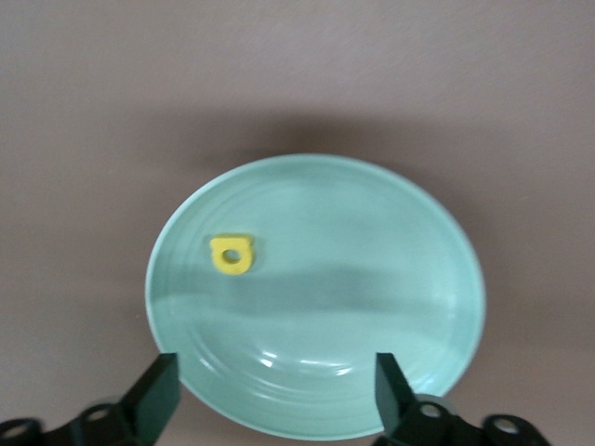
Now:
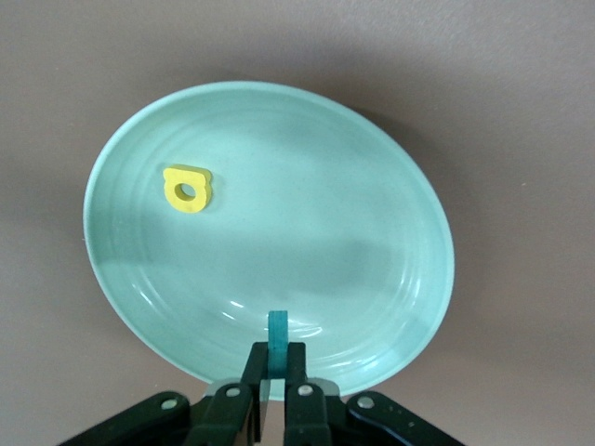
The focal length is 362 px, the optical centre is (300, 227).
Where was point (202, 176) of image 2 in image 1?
[244, 240]
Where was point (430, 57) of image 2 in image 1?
[423, 110]
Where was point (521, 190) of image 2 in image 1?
[522, 204]
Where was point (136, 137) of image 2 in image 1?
[186, 217]
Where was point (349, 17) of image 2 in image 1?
[351, 91]
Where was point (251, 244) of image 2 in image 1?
[294, 293]
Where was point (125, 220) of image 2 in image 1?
[180, 290]
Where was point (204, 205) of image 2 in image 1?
[249, 265]
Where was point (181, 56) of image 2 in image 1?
[215, 143]
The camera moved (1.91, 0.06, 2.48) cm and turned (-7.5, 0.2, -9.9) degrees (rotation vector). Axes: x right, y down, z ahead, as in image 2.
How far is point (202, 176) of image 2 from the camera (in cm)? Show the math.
Match in image 1: (244, 240)
Lens distortion: small
With the camera's turn undone = (244, 240) rotated by (7.5, -0.2, 9.9) degrees = (245, 183)
Parallax in x = 245 - 202 = 43 px
Pixels from centre = 245 - 300 = -55 px
Depth = (focal length * move right - pixels from centre * move ahead) / parallax = (362 * 1.91 - (-55) * 2.48) / 43 = (691.42 - (-136.4)) / 43 = 827.82 / 43 = 19.3 cm
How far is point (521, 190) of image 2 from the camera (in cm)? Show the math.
Match in image 1: (522, 204)
Lens distortion: small
With the camera's turn undone = (522, 204) rotated by (7.5, -0.2, 9.9) degrees = (527, 195)
Parallax in x = 527 - 521 = 6 px, too small to triangulate
Depth by eye ≈ 17.8 cm
